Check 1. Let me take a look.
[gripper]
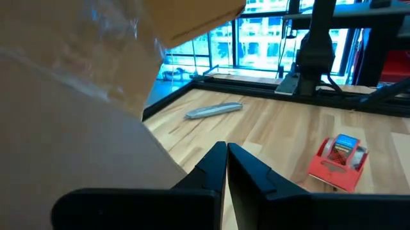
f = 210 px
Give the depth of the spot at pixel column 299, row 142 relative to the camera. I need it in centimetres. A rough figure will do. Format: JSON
{"estimate_cm": 42}

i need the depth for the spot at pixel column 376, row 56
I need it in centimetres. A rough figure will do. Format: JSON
{"estimate_cm": 80}

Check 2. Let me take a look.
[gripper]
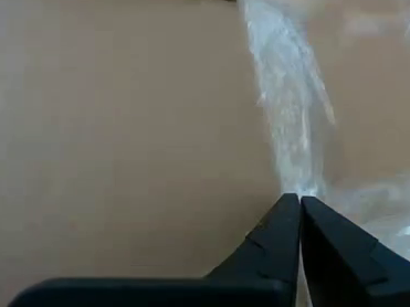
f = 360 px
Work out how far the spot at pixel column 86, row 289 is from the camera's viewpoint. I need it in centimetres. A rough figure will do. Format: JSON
{"estimate_cm": 4}

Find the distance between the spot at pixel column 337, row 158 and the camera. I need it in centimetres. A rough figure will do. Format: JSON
{"estimate_cm": 13}

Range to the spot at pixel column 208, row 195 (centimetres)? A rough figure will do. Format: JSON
{"estimate_cm": 12}

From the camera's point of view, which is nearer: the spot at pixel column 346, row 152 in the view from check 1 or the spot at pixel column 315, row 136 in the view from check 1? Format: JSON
{"estimate": "spot at pixel column 346, row 152 in the view from check 1"}

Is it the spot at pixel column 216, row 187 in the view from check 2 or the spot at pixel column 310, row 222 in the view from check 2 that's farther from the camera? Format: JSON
{"estimate": "spot at pixel column 216, row 187 in the view from check 2"}

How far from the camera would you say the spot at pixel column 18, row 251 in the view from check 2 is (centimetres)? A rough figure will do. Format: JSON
{"estimate_cm": 11}

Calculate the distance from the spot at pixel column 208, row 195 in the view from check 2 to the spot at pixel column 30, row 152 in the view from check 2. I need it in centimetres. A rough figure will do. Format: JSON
{"estimate_cm": 6}

